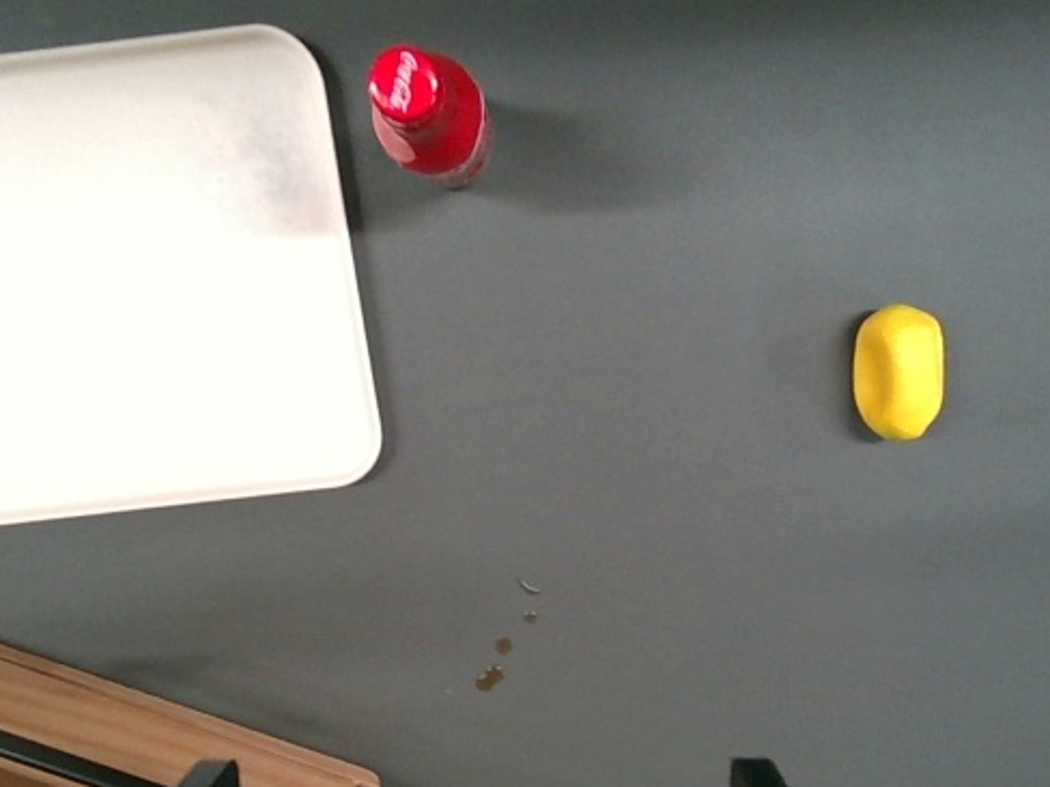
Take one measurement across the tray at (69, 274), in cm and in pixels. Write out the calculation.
Actual size ≈ 27.0 cm
Edges: (57, 50), (110, 513)
Size in pixels = sqrt((110 - 57)^2 + (513 - 50)^2) = 466 px
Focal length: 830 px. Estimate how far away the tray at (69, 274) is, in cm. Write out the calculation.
Depth = focal length * actual size / size in pixels = 830 * 27.0 / 466 = 48.1 cm
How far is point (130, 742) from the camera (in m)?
0.516
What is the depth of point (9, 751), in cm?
43.9
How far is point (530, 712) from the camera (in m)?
0.581
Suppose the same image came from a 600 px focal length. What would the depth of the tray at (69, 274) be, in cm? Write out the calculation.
Depth = focal length * actual size / size in pixels = 600 * 27.0 / 466 = 34.8 cm
